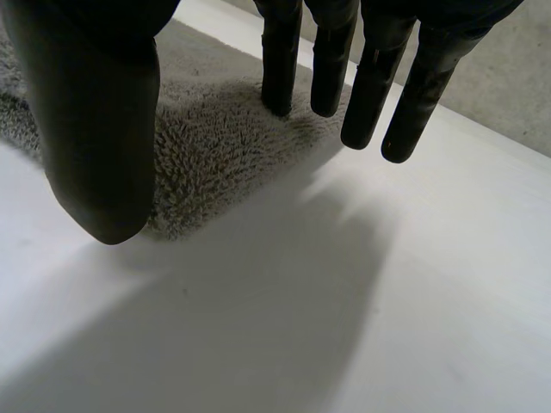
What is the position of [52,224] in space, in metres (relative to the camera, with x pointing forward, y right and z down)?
(0.226, -0.147, 0.014)

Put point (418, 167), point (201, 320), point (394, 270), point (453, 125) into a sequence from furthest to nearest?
point (453, 125), point (418, 167), point (394, 270), point (201, 320)

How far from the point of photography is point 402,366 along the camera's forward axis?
217 mm

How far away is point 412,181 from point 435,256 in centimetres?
10.0

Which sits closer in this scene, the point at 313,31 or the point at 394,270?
the point at 394,270

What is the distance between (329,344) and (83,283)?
0.156m

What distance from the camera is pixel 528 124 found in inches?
22.14

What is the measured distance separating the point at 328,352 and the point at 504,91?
22.58 inches

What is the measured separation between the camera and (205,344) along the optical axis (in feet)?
0.642

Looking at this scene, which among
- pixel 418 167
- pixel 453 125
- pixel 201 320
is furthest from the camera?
pixel 453 125

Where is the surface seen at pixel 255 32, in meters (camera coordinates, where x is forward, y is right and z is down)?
(0.626, -0.032, -0.318)

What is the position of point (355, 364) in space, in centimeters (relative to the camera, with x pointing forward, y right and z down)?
(21.0, 5.2, 10.0)

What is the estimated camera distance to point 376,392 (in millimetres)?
201

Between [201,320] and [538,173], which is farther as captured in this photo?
[538,173]

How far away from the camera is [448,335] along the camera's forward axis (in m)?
0.242

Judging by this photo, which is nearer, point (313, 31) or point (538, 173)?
point (538, 173)

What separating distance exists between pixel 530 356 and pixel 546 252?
0.135m

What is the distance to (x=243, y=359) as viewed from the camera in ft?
0.640

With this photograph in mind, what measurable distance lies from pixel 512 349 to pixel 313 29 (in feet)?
2.113

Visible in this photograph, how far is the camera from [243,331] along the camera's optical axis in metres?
0.207

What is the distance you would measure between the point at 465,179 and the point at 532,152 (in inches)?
10.09

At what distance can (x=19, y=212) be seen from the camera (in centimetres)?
22.5

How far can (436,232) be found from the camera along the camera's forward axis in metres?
0.313
